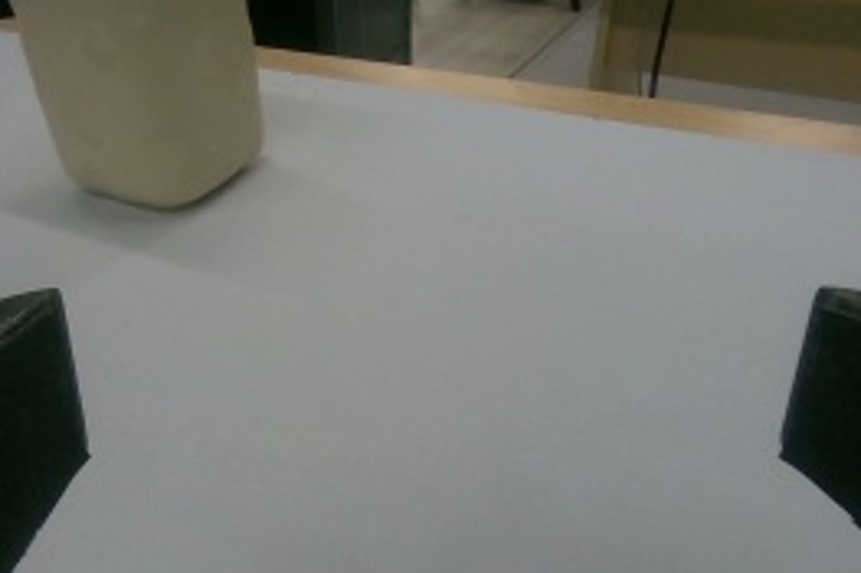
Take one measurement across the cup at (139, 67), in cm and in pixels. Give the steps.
Actual size ≈ 9.6 cm
Edge pixels: (34, 82), (252, 52)
Apparent size = √((252 − 34)² + (82 − 52)²) = 220 px
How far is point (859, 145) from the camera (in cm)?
41.8
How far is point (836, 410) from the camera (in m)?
0.084
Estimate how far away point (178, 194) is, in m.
0.324
